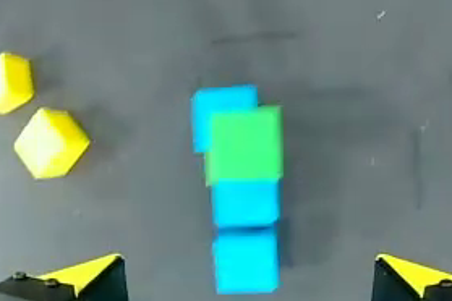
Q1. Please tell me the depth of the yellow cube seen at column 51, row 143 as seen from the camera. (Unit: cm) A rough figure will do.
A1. Close to 17 centimeters.

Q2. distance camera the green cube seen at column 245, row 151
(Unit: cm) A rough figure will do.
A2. Maybe 14 centimeters.

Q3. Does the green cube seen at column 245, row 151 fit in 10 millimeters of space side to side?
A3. no

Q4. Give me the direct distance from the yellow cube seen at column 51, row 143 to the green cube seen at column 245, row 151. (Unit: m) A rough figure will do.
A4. Around 0.12 meters.

